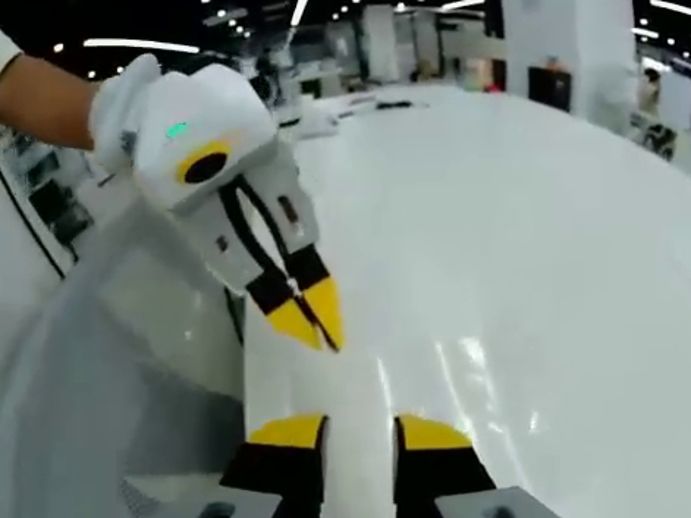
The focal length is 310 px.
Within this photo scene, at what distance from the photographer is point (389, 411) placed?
0.22 metres

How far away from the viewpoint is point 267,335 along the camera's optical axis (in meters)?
0.30

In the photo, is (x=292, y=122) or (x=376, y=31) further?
(x=376, y=31)

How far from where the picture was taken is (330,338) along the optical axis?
191mm

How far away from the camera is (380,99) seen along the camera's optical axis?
4.058ft

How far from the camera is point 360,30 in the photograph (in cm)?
396.0

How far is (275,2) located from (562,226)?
205.60 inches

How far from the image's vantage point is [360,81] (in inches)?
177.31

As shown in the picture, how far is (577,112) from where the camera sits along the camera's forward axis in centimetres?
166.7

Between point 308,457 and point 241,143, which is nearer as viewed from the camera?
point 308,457

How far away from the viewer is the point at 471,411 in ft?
0.67

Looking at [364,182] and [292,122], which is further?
[292,122]

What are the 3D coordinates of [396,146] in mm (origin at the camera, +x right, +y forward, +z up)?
(117, 678, 262)

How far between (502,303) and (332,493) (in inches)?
9.21

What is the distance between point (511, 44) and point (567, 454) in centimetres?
316.2

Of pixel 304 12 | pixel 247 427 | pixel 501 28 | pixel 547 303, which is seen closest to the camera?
pixel 247 427

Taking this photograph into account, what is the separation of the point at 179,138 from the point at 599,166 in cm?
77.8

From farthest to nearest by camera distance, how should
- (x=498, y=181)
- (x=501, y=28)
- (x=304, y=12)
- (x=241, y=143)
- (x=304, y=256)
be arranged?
(x=304, y=12) → (x=501, y=28) → (x=498, y=181) → (x=304, y=256) → (x=241, y=143)

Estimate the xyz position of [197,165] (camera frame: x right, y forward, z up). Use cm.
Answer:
(-6.7, 12.4, 4.2)

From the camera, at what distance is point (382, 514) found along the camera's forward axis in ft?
0.51

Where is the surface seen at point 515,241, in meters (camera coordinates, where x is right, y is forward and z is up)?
(0.216, 0.352, 0.023)

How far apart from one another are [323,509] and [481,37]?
5.46m

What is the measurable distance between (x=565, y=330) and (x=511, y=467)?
5.73 inches
